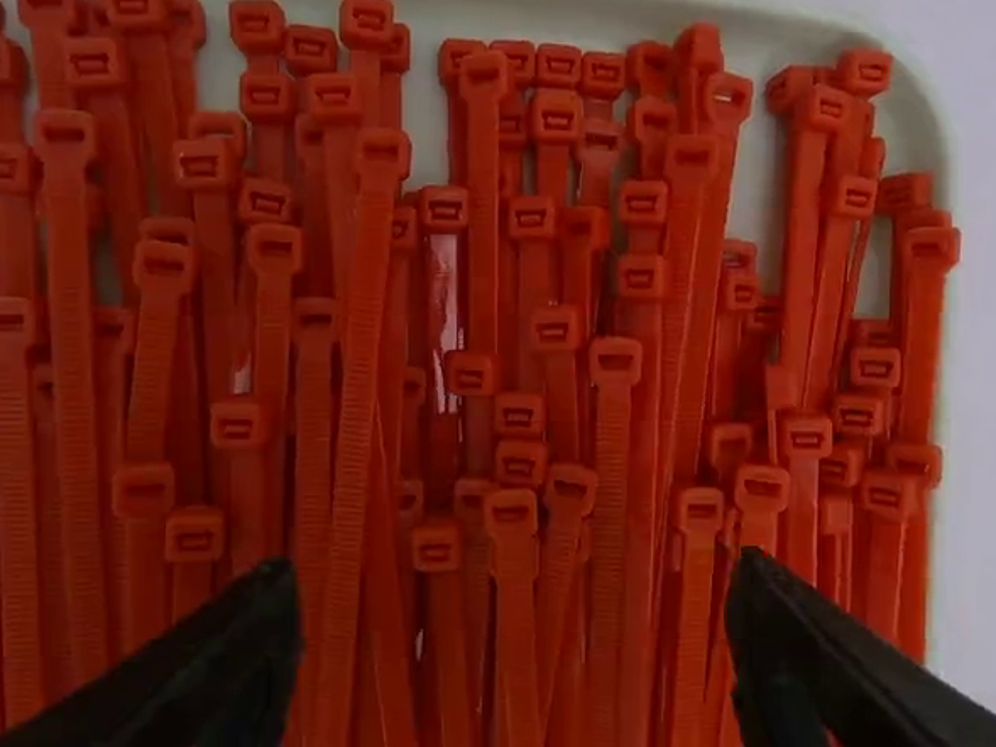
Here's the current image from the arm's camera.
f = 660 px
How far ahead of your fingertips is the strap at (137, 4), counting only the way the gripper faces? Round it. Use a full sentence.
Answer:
Projected onto the approach axis, the distance from the fingertips to the strap at (137, 4) comes to 2 inches.
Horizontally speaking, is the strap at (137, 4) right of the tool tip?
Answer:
no
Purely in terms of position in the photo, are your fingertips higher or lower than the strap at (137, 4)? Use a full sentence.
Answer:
The fingertips are lower in the photo.
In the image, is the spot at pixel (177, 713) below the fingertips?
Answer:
Yes.
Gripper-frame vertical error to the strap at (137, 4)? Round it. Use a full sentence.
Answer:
According to the wrist camera, the strap at (137, 4) sits relative to the claw's center line at 3 inches up.
